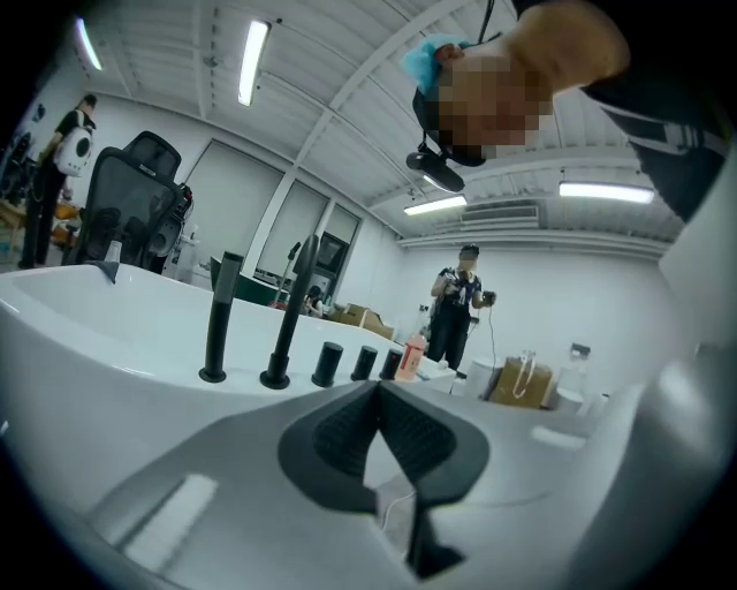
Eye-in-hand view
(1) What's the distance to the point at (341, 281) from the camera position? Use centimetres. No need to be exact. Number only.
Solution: 352
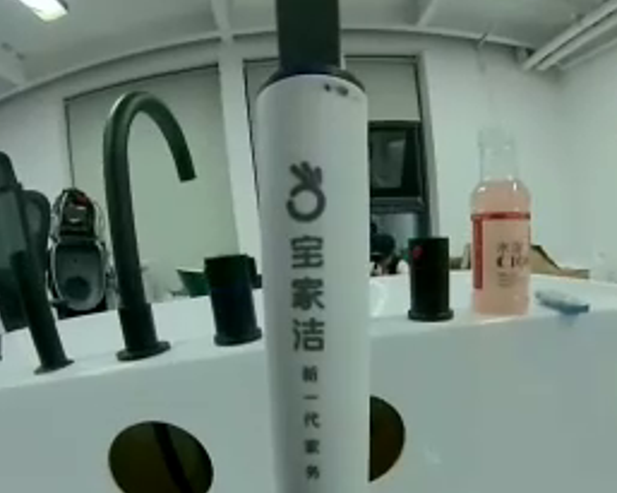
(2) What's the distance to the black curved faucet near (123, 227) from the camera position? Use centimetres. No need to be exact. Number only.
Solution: 33
